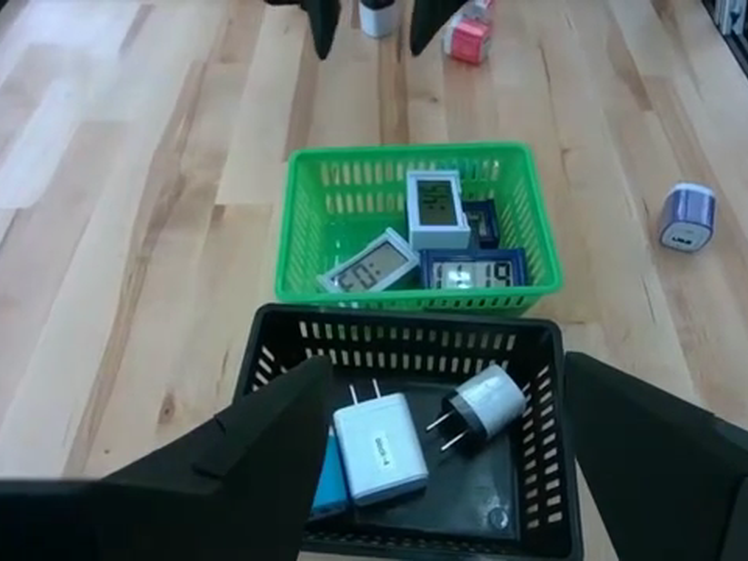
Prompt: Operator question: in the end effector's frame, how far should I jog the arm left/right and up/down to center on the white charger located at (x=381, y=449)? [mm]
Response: 22 mm to the left, then 102 mm down

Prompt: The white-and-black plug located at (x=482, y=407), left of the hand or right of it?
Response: right

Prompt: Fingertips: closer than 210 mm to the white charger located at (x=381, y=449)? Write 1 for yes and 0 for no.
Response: 1

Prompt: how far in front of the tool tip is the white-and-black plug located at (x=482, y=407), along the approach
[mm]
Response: ~121 mm

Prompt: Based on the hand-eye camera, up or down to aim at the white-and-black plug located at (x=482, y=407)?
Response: down

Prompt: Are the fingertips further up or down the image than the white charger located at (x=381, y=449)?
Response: up

